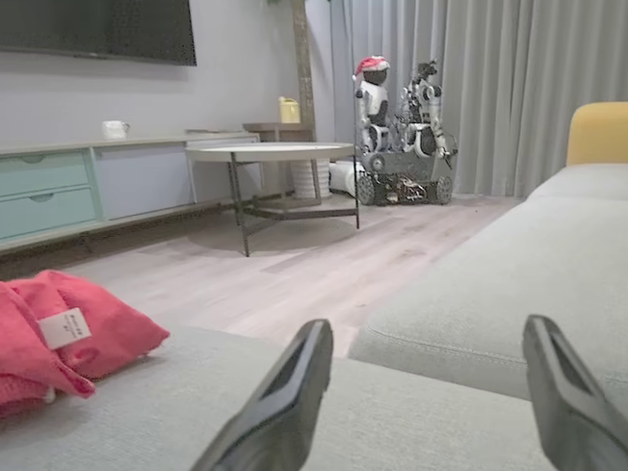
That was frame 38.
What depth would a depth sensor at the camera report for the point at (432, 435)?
1.0ft, roughly.

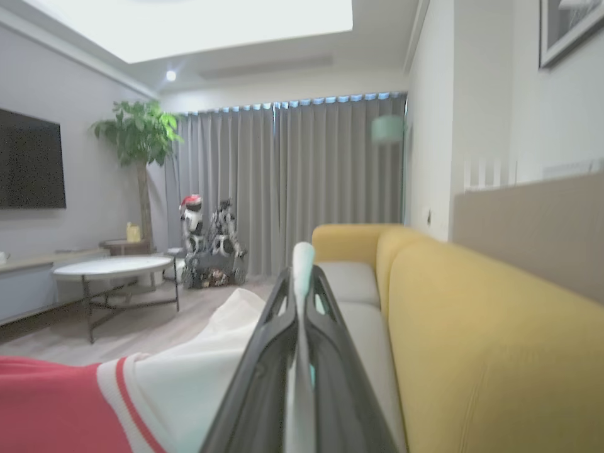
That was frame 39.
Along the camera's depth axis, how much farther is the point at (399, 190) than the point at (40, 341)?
Roughly 5.4ft.

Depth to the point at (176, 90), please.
The depth is 13.1ft.

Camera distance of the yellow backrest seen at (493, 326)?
It's about 1.4ft away.

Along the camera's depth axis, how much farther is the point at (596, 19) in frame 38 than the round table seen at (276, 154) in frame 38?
By about 2.8ft.

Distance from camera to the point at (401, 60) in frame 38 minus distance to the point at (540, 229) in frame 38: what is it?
Depth difference is 9.6ft.

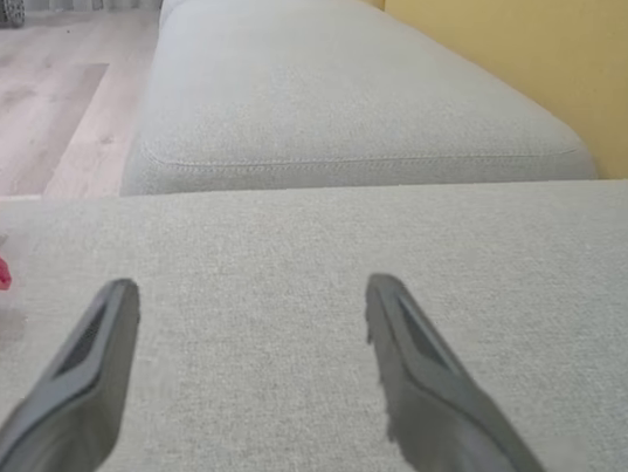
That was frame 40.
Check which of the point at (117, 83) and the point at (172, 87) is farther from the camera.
The point at (117, 83) is further.

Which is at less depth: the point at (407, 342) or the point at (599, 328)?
The point at (407, 342) is nearer the lens.

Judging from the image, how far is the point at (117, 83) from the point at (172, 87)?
Around 4.6ft.

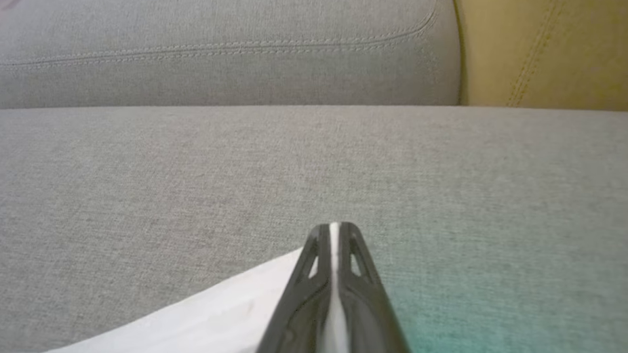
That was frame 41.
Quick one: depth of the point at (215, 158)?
Maybe 0.6ft.

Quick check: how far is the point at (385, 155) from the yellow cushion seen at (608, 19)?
About 0.6ft.

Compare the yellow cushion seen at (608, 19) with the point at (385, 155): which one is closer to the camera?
Going with the point at (385, 155).

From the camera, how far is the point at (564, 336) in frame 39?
I'd estimate 1.2ft.

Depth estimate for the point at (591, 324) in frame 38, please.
About 1.7ft from the camera.

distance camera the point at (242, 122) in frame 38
Roughly 11.3ft from the viewpoint.

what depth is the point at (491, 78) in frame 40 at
Maybe 2.9ft.

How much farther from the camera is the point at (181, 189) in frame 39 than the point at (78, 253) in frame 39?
Approximately 5.3ft.

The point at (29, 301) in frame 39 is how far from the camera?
The point at (29, 301) in frame 39 sits about 6.7ft away.

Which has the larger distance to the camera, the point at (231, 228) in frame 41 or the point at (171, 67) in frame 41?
Farther: the point at (171, 67) in frame 41

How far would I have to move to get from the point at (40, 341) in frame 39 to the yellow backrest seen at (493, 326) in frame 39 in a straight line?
I get 8.3ft.

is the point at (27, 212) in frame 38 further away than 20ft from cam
Nope.

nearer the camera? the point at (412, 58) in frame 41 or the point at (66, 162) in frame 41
The point at (66, 162) in frame 41 is the nearer one.

